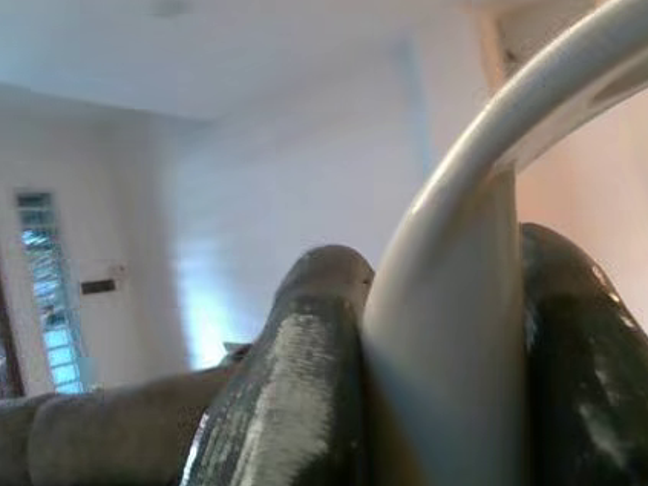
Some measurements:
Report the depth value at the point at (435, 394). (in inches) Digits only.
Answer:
2.5
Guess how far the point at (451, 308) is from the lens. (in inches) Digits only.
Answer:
2.5
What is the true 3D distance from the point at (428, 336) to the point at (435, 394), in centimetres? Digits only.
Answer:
0.6
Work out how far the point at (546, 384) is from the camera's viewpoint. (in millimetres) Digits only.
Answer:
63
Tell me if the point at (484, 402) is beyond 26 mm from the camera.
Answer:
yes
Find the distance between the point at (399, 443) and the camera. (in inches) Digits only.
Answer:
2.6
